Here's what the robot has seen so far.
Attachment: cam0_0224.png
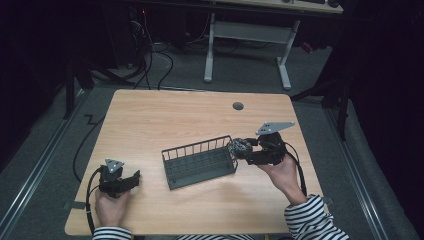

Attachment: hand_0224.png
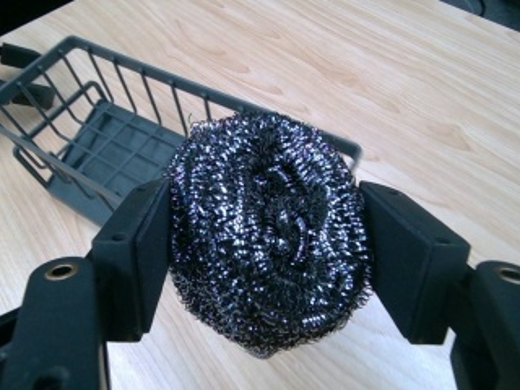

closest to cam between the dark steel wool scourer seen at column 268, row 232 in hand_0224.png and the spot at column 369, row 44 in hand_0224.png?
The dark steel wool scourer seen at column 268, row 232 in hand_0224.png is closest.

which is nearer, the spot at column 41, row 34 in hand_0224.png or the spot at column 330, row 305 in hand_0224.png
That would be the spot at column 330, row 305 in hand_0224.png.

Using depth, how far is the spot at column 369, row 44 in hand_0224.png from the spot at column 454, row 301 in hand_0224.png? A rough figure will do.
Around 15 inches.

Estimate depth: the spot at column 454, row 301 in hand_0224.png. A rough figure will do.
Roughly 3 inches.

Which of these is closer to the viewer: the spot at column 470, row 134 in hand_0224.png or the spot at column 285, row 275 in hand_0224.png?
That's the spot at column 285, row 275 in hand_0224.png.

